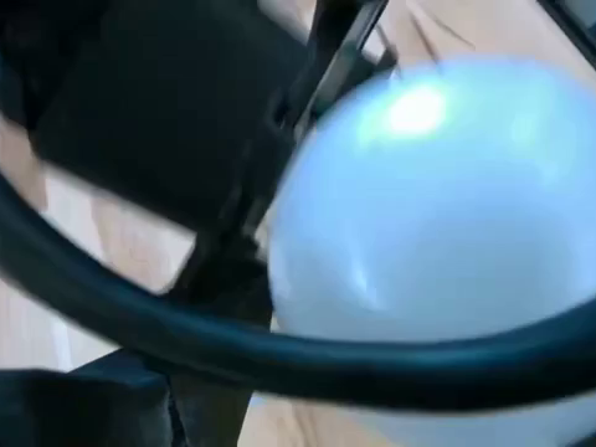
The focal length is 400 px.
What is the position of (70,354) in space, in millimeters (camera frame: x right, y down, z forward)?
(-163, 95, 306)

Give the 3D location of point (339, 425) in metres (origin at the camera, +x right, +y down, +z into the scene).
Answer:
(0.027, 0.126, 0.248)

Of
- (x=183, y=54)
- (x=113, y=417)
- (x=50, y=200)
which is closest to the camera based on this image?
(x=113, y=417)

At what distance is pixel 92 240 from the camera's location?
1.107 ft

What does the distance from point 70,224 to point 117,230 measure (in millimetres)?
45

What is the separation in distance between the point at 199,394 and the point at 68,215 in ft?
1.081

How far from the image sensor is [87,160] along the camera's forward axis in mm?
81

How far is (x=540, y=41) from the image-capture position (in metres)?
0.308

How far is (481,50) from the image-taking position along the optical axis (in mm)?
316

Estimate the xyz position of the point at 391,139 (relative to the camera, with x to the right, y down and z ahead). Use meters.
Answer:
(0.016, -0.014, 0.068)

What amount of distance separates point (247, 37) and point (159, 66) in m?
0.017

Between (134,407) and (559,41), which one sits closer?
(134,407)

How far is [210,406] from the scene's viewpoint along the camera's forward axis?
0.075m

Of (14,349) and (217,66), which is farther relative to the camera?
(14,349)

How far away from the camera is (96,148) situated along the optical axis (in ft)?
0.263

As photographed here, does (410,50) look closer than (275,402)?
No

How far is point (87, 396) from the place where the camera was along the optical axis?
0.154 ft

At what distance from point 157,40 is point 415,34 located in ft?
1.040

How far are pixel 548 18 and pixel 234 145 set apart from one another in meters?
0.355

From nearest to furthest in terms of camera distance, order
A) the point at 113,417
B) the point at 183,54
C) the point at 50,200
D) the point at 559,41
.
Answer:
the point at 113,417 < the point at 183,54 < the point at 559,41 < the point at 50,200

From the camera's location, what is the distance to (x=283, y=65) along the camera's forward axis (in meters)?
0.082

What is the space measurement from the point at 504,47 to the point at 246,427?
346 mm

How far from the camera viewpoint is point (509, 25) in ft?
1.047
